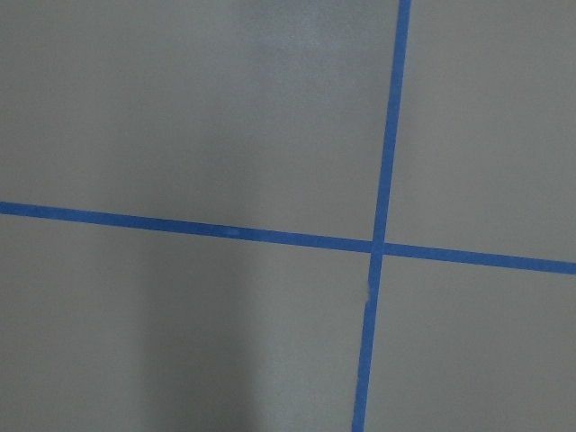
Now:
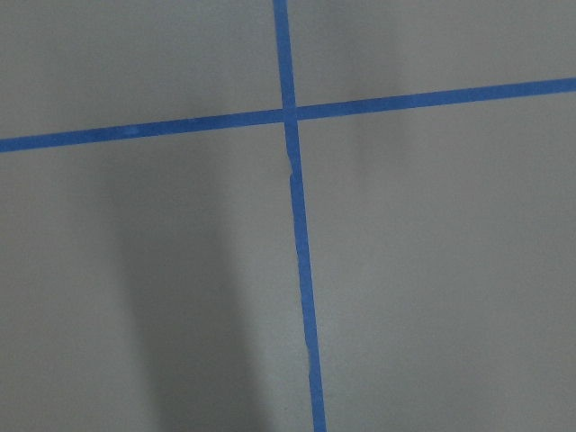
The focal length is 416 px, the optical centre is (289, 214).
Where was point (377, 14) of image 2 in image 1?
[471, 179]
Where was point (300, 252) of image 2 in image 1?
[360, 375]
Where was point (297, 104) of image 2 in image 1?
[385, 240]
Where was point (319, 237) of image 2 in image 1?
[380, 364]
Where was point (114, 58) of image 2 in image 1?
[233, 165]
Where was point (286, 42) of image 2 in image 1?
[387, 185]
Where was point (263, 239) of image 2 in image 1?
[328, 356]
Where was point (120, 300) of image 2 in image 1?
[179, 386]
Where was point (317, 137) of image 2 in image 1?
[397, 272]
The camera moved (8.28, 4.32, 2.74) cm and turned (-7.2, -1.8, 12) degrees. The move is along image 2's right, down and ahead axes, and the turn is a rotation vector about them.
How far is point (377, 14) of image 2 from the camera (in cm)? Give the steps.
Same point in image 1: (471, 179)
Lens distortion: small
Without the rotation = (471, 179) rotated by (7.2, 1.8, -12) degrees = (474, 85)
Disparity in x = 474 - 377 = 97 px
Pixels from centre = 474 - 289 = 185 px
Depth = (focal length × move right - pixels from centre × move ahead) / disparity = (416 × 8.28 - 185 × 2.74) / 97 = (3444.48 - 506.9) / 97 = 2937.58 / 97 = 30.3 cm
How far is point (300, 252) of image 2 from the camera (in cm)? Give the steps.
Same point in image 1: (360, 375)
Lens distortion: small
Without the rotation = (360, 375) rotated by (7.2, 1.8, -12) degrees = (396, 300)
Disparity in x = 396 - 300 = 96 px
Pixels from centre = 396 - 289 = 107 px
Depth = (focal length × move right - pixels from centre × move ahead) / disparity = (416 × 8.28 - 107 × 2.74) / 96 = (3444.48 - 293.18) / 96 = 3151.3 / 96 = 32.8 cm
